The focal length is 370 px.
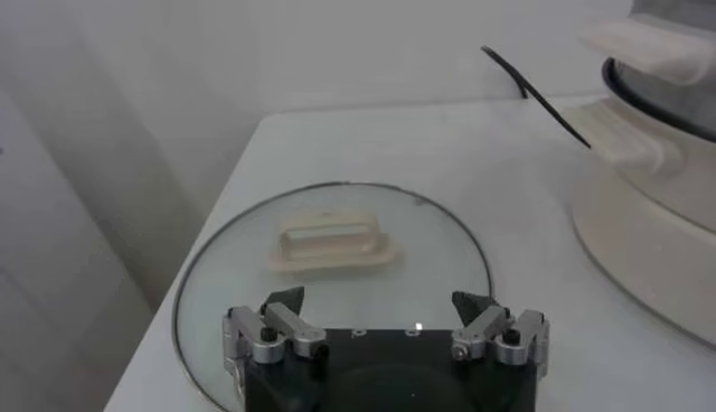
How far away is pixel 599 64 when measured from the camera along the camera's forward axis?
0.585m

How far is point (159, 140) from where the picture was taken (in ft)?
2.136

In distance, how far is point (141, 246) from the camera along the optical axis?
0.806 meters

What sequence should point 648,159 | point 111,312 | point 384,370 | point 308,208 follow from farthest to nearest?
point 111,312, point 308,208, point 648,159, point 384,370

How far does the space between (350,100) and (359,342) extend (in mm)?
517

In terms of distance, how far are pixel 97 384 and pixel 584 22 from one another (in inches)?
37.36

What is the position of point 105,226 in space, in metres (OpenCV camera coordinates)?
(-0.537, 0.040, 0.770)

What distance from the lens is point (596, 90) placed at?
0.614 meters

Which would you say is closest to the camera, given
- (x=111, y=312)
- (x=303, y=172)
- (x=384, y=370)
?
(x=384, y=370)

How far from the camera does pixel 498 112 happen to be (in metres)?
0.583

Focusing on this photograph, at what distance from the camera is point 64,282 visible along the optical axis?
537mm

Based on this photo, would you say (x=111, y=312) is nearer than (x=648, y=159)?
No

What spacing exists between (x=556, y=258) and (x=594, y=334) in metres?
0.079

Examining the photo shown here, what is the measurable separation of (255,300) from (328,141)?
0.285 m

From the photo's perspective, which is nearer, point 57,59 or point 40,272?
point 40,272

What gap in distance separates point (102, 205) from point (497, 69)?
78.7 cm

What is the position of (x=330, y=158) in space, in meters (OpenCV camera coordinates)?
(-0.040, -0.066, 0.499)

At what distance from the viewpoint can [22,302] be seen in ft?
1.560

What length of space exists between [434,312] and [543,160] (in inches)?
11.20

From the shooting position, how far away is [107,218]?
0.758 metres

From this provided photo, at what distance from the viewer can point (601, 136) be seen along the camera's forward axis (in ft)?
0.854

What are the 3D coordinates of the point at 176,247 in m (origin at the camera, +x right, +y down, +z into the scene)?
(-0.407, 0.089, 0.810)

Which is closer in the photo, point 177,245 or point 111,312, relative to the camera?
point 111,312
